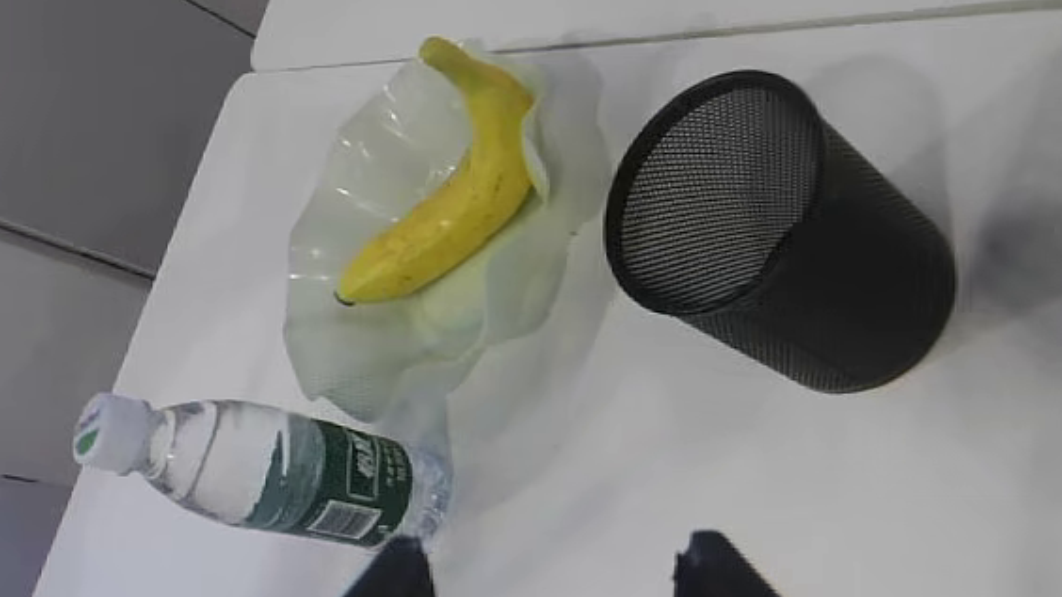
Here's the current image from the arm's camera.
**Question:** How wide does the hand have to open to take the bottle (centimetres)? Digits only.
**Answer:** 5.5

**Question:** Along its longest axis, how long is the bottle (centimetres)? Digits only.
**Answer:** 18.0

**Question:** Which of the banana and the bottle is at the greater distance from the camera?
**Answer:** banana

